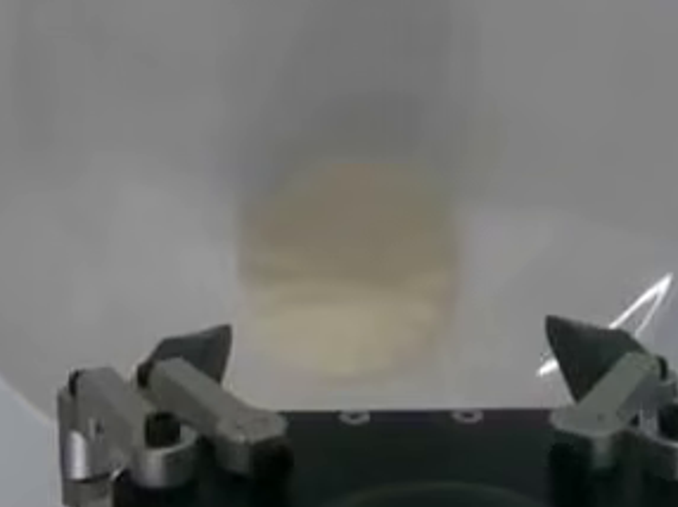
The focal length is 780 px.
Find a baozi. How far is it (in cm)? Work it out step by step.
Pixel: (347, 271)
Opposite edges: (348, 159), (348, 380)
Size in pixels = 380 − 159 = 221 px
Real size ≈ 8.5 cm
Depth = focal length × real size ÷ size in pixels = 780 × 8.5 ÷ 221 = 30.0 cm
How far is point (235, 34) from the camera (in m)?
0.279
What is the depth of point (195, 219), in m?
0.283
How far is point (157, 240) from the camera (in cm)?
28.0
